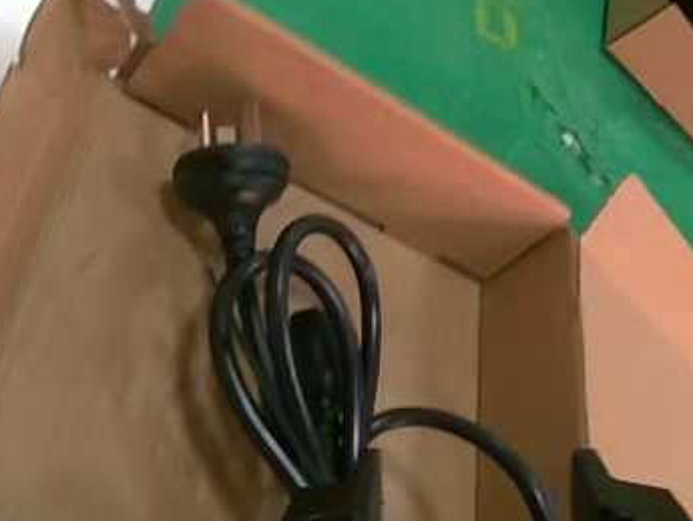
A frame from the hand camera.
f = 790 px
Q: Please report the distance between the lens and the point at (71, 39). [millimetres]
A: ~235 millimetres
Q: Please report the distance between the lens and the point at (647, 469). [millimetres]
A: ~319 millimetres
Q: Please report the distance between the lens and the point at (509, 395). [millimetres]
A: ~314 millimetres
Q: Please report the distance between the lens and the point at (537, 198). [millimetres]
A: ~310 millimetres
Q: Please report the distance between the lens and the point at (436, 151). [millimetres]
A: ~289 millimetres
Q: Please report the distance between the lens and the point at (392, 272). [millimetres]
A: ~321 millimetres
